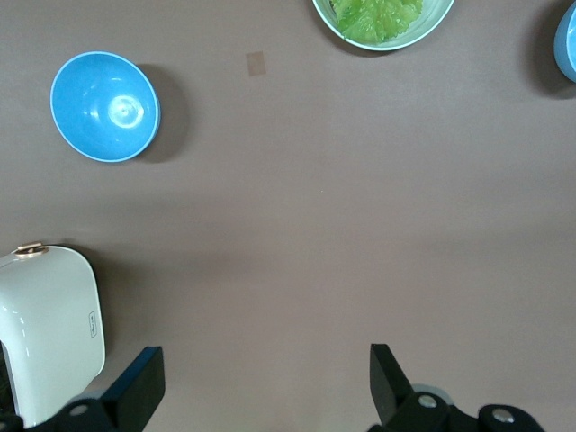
Is the white appliance at <50, 317> on the left or right of the gripper as seen in the photo?
left
After going 11 cm forward, am I still short of the white appliance at <50, 317>? True or false?
True
